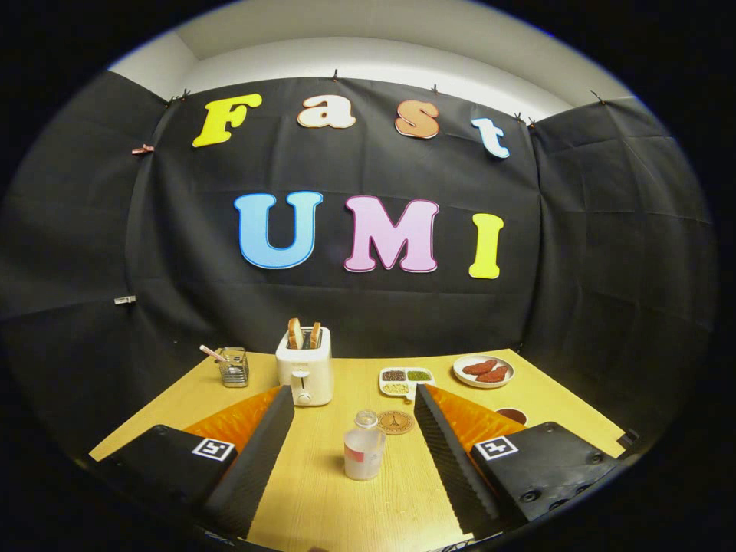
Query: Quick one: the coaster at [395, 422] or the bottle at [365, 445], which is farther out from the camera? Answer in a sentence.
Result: When the bottle at [365, 445] and the coaster at [395, 422] are compared by camera distance, the farther is the coaster.
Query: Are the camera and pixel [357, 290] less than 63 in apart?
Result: Yes
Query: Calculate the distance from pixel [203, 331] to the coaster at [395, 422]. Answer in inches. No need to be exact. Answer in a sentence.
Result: The straight-line distance between pixel [203, 331] and the coaster at [395, 422] is 30 in.
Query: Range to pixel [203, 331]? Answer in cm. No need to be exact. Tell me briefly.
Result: Pixel [203, 331] sits 77 cm from the camera.
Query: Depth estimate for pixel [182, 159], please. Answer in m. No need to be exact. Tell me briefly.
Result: Along the camera's viewing axis, pixel [182, 159] is 0.69 m out.
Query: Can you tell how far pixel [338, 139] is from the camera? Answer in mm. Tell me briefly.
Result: In camera coordinates, pixel [338, 139] has a depth of 813 mm.
